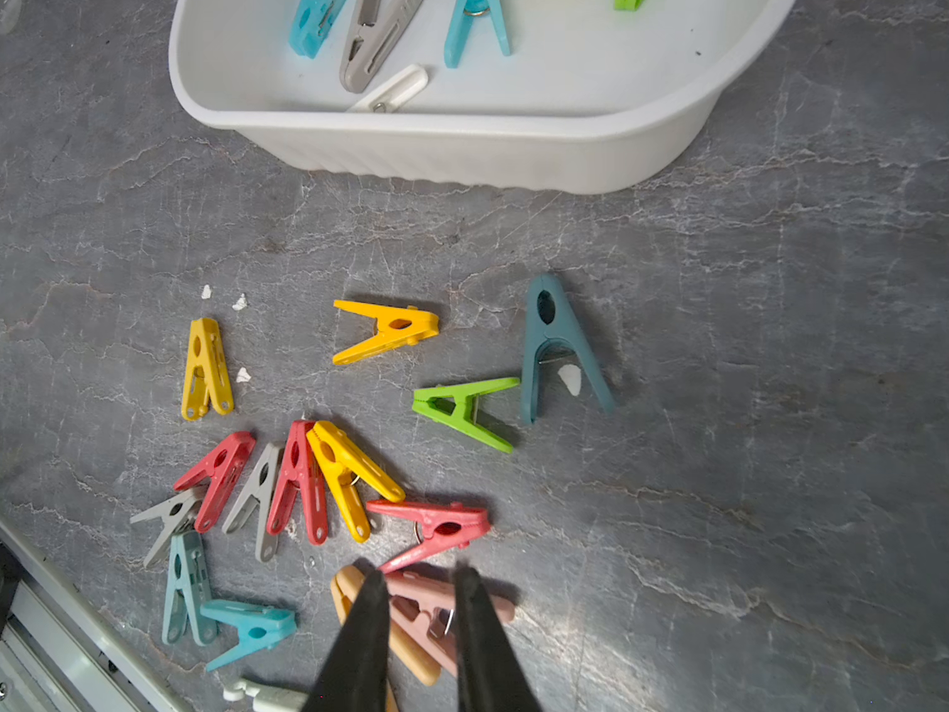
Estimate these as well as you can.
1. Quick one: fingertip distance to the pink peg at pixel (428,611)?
About 9.3 centimetres.
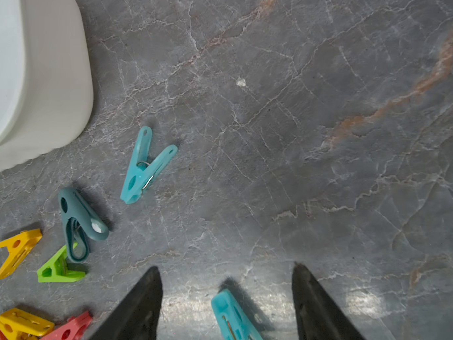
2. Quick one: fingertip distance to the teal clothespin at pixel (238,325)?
About 6.8 centimetres.
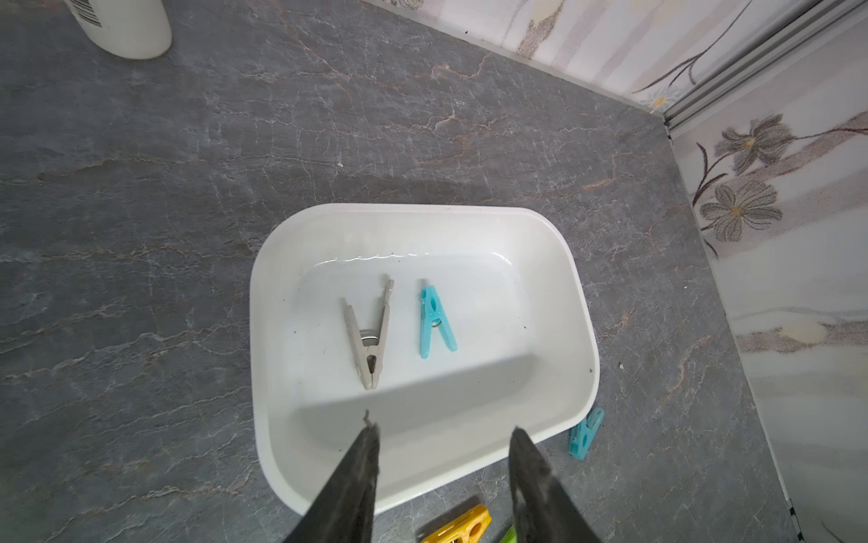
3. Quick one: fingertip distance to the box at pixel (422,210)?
About 14.8 centimetres.
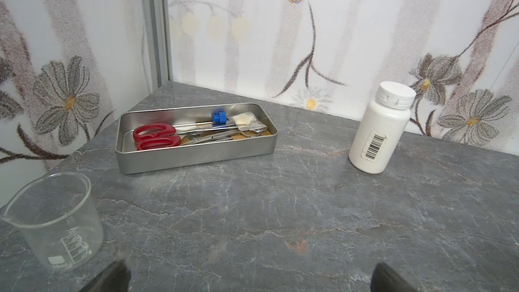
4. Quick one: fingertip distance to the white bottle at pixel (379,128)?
About 27.0 centimetres.
